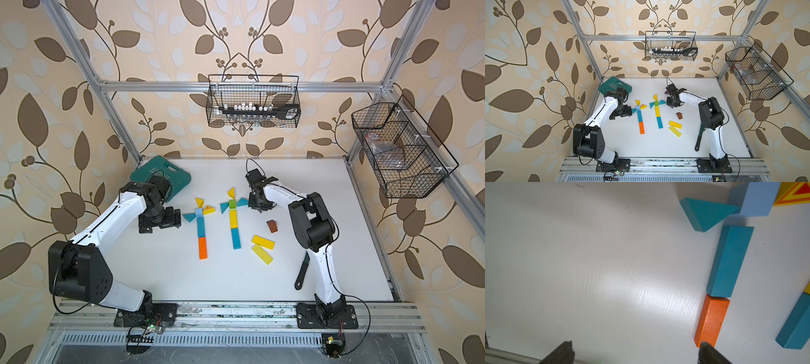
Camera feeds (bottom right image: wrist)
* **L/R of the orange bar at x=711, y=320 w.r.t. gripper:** right
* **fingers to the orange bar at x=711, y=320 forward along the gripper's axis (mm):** 86
